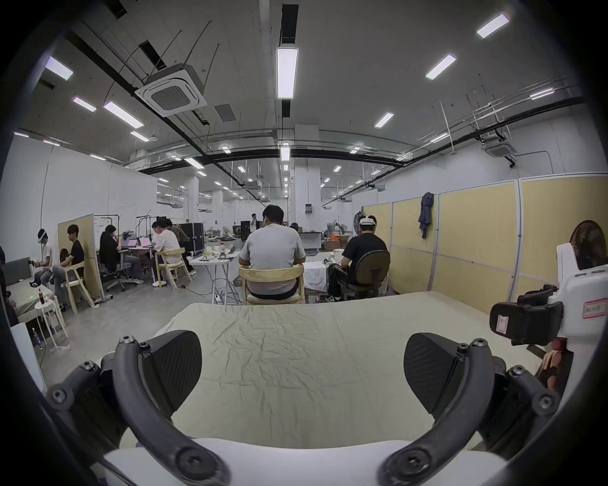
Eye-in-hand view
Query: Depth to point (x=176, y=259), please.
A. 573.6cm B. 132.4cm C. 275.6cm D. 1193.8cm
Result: C.
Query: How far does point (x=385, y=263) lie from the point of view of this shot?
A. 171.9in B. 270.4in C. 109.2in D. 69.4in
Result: D.
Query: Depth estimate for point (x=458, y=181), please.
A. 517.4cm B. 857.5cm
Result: A.
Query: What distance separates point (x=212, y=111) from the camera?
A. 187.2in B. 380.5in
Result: A.
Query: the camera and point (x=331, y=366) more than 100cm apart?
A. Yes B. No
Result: B.
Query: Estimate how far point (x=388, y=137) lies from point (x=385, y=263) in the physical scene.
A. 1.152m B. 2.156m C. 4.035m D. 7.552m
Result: D.
